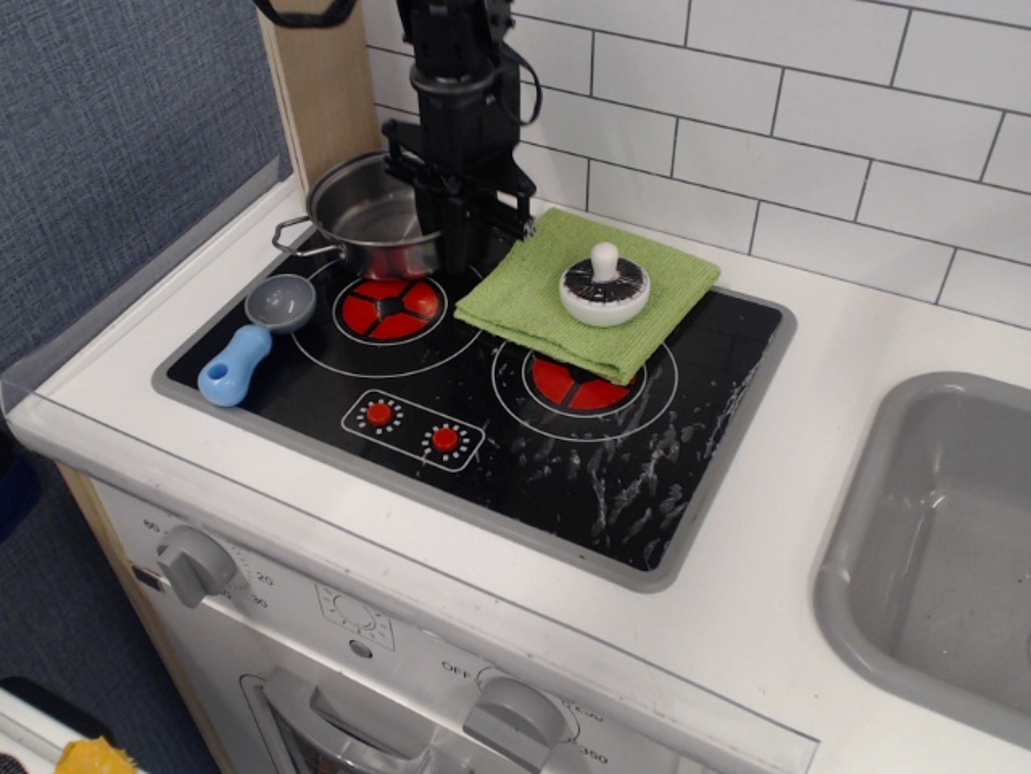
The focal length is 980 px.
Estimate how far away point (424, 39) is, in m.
0.448
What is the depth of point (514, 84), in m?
0.486
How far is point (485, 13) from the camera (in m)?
0.436
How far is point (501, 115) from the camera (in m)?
0.489
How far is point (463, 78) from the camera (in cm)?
45.6
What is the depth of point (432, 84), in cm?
45.4
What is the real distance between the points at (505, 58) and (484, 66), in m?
0.016
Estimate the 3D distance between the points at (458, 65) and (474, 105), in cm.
2.3
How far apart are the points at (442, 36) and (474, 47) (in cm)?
1.6
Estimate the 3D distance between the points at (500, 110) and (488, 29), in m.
0.049
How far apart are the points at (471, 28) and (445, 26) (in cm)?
1.2
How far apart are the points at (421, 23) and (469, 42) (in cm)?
2.3
